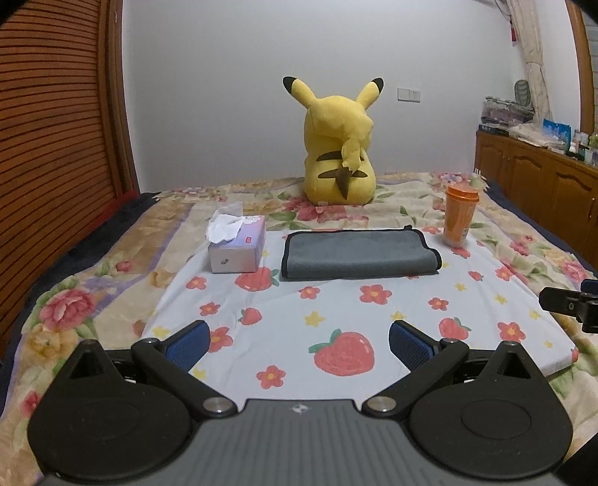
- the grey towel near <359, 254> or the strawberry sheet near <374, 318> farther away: grey towel
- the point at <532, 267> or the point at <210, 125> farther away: point at <210, 125>
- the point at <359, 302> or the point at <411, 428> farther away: point at <359, 302>
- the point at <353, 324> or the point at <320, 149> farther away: point at <320, 149>
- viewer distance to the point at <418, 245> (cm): 55.3
